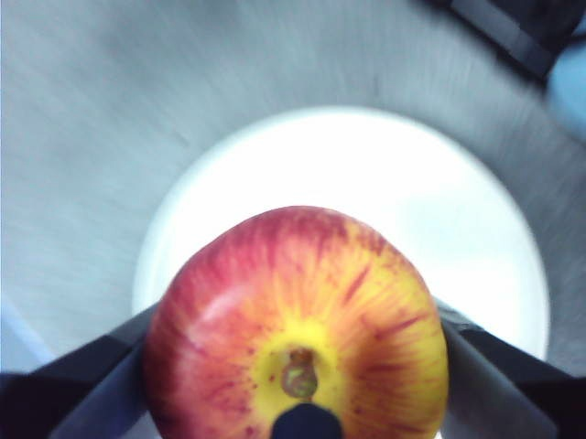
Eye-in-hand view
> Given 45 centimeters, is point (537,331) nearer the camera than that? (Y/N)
Y.
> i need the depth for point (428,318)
Approximately 8.9 centimeters.
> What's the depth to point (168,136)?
Approximately 25.3 centimeters.
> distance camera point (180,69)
Approximately 25.6 centimeters.
